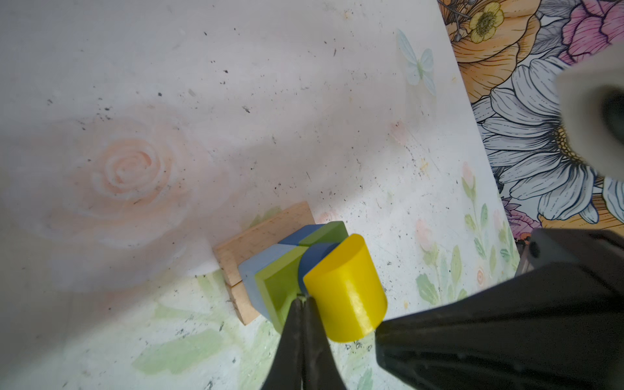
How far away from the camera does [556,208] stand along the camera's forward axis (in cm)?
47.8

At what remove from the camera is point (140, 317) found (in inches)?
4.80

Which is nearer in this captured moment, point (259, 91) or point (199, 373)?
point (199, 373)

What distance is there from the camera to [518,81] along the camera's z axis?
45.5cm

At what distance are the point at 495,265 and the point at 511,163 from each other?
0.254 meters

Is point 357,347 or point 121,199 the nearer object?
point 121,199

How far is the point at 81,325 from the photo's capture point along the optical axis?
0.109 meters

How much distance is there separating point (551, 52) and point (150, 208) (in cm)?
67.1

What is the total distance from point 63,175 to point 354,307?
0.513ft

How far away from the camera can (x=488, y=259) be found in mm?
383

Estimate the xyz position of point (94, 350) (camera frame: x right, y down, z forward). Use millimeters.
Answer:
(-106, 77, 110)

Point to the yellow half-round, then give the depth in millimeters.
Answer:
(344, 287), 88 millimeters

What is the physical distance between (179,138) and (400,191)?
0.241 m

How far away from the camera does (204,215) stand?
0.482ft

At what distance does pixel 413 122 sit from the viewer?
1.030 feet

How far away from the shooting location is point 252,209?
0.544ft

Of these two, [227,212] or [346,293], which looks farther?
[227,212]

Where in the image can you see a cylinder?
[317,258]

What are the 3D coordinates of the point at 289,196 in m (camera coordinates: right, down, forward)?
(-0.012, 0.007, 0.185)
